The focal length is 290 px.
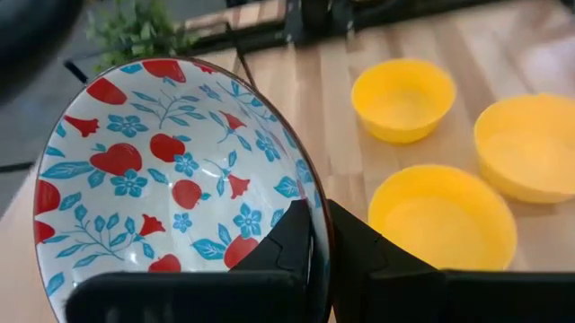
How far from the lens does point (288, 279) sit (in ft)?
0.115

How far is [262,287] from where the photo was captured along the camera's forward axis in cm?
3.5

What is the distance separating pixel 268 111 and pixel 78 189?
0.117 metres

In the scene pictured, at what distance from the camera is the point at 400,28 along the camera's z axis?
493mm

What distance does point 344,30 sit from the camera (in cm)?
49.6

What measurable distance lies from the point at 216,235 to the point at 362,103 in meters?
0.296

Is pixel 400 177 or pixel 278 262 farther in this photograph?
pixel 400 177

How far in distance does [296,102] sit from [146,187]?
32.8 centimetres

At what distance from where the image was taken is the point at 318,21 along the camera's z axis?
0.501m

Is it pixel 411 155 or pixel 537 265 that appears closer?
pixel 537 265

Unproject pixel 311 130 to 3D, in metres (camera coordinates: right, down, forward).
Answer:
(0.031, -0.048, 0.415)

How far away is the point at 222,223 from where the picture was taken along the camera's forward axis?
144mm

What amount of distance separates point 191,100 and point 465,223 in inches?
11.32

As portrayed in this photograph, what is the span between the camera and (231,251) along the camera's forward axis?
5.53 inches

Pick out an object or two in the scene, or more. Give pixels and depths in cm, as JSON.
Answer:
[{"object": "mini bowl", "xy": [171, 179], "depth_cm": 15.4}]

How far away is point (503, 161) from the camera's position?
0.314 meters

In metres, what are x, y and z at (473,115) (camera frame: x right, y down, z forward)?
(0.232, -0.062, 0.362)

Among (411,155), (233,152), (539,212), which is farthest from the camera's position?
(411,155)
